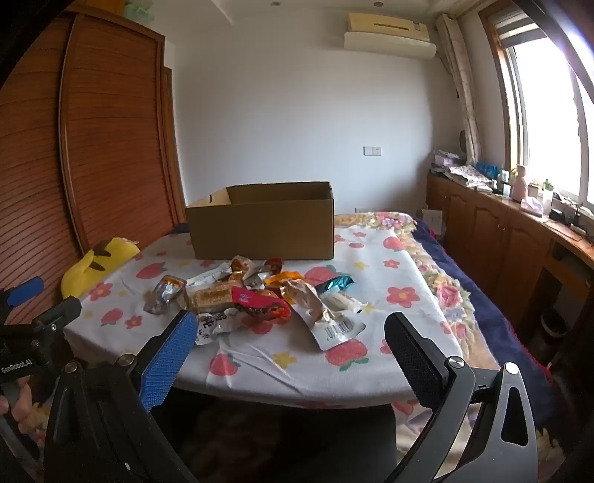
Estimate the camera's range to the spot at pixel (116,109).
27.6 inches
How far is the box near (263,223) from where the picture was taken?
17.2 inches
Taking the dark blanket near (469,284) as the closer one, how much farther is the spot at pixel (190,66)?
38.7 inches
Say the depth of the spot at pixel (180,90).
71.3 inches
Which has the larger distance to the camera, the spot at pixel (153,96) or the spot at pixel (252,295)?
The spot at pixel (153,96)
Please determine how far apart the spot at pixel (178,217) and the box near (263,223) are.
44.7 inches
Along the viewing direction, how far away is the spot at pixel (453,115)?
62.5 inches
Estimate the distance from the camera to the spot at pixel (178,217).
52.9 inches
